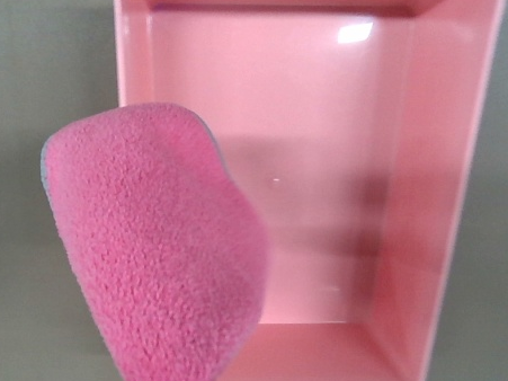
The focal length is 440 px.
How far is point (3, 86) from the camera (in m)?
0.374
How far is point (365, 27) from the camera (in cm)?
36.0
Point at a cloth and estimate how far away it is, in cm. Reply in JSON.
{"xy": [163, 290], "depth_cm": 12.8}
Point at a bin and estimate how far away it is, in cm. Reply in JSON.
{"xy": [451, 188], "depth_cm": 32.2}
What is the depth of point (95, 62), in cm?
36.9
